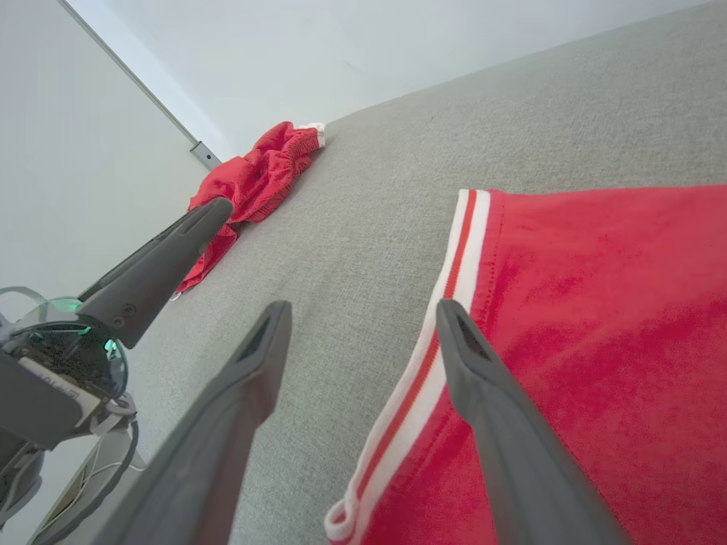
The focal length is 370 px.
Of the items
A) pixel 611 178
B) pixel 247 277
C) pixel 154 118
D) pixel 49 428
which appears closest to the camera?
pixel 49 428

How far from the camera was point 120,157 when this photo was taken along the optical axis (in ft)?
2.990

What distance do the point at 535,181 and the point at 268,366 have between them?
0.557 ft

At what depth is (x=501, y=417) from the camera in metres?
0.070

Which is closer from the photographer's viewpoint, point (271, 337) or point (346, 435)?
point (271, 337)

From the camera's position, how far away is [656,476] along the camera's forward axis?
0.303 ft

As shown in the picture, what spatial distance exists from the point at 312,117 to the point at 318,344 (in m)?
0.680

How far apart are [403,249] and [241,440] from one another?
16.3 centimetres

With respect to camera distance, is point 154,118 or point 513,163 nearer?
point 513,163

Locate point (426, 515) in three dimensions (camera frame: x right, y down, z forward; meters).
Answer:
(0.021, 0.080, 0.120)

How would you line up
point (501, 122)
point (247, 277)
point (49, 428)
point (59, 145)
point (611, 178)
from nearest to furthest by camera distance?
point (49, 428), point (611, 178), point (501, 122), point (247, 277), point (59, 145)

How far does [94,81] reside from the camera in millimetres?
864

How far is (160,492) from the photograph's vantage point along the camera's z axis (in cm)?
5.7

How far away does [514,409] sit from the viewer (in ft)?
0.230

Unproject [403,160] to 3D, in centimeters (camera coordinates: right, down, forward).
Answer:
(3.2, -8.9, 29.4)

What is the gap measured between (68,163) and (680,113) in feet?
3.515

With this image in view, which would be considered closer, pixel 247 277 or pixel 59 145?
pixel 247 277

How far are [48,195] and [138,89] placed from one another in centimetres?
34.1

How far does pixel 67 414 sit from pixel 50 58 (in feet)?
3.373

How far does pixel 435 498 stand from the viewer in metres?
0.121

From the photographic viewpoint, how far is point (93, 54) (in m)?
0.860

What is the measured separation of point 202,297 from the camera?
1.226 ft

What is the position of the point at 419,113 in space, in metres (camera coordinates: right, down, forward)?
(0.053, -0.152, 0.352)
